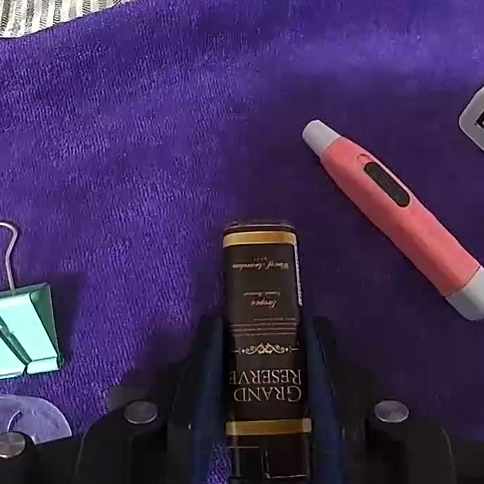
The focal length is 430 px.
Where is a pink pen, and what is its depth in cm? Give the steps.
Position in the image: (358, 173)
Edge pixels: (384, 233), (417, 200)
Apparent size = sqrt((417 - 384)^2 + (233 - 200)^2) = 47 px
Physical size ≈ 1.5 cm
Distance = focal length * physical size / apparent size = 430 * 1.5 / 47 = 13.7 cm
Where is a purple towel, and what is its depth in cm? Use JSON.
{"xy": [134, 128], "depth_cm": 15.3}
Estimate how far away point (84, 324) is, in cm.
12.5
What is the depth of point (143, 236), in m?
0.138
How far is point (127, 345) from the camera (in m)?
0.124
